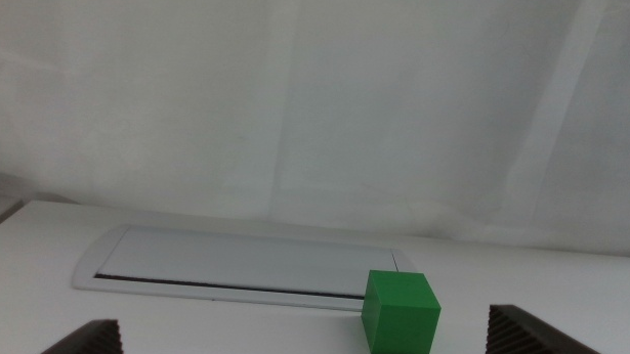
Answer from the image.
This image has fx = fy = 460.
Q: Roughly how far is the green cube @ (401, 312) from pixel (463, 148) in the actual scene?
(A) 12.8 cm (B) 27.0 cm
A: B
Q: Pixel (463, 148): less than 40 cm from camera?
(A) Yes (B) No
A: B
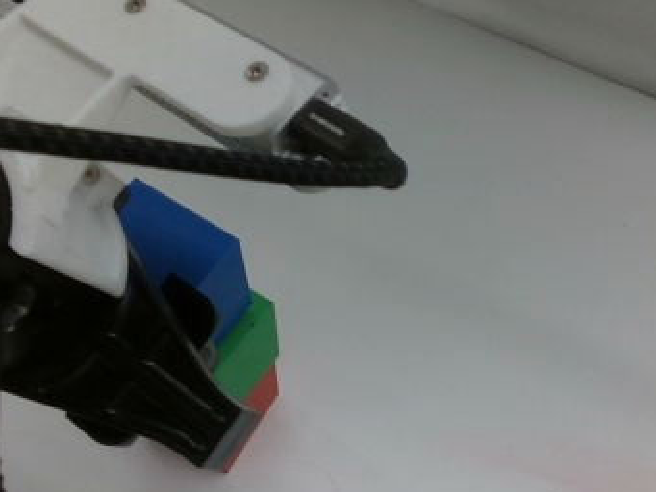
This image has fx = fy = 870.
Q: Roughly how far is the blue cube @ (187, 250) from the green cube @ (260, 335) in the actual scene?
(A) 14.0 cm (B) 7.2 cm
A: B
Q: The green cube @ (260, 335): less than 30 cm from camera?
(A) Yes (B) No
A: B
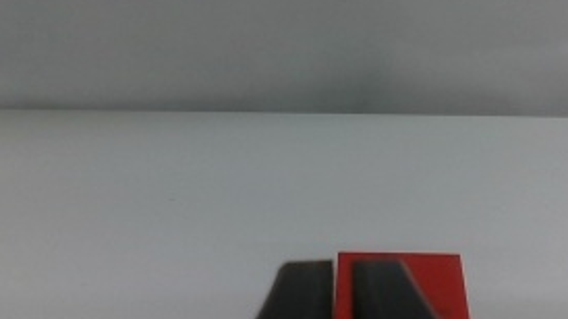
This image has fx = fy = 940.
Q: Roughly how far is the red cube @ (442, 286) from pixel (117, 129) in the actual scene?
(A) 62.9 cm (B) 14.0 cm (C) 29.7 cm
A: C
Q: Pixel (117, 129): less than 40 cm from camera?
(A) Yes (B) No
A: B
